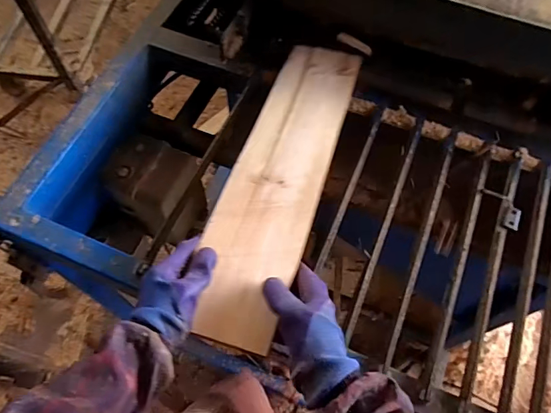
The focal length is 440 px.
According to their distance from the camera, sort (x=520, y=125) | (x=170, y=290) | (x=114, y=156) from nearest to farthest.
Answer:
(x=170, y=290) → (x=520, y=125) → (x=114, y=156)

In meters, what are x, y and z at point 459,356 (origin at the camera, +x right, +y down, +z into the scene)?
(0.533, 0.436, 1.273)

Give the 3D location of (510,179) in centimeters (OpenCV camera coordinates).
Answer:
(35.1, -4.1, 65.7)

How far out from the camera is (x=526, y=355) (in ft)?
4.466

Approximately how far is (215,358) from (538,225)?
92.3 centimetres

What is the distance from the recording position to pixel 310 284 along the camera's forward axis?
1.594 ft

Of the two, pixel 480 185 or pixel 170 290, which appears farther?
pixel 480 185

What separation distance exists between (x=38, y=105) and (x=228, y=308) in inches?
66.39

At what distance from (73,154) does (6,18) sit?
2.002m

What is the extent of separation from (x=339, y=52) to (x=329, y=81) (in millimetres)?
82

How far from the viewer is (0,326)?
1401 mm

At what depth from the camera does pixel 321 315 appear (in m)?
0.439

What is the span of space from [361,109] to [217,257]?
36.1cm

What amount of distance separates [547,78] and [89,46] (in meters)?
1.691

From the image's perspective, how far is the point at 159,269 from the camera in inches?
18.82

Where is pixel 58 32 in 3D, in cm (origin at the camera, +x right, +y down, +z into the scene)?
(-97.2, -77.9, 195.4)

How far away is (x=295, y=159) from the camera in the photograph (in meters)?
0.600

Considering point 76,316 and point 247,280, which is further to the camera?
point 76,316

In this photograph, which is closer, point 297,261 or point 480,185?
point 297,261

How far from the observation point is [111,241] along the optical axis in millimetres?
830

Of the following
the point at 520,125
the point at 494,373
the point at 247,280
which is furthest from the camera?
the point at 494,373

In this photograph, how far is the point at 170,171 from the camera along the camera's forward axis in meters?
0.785

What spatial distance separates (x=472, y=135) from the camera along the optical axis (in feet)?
2.267
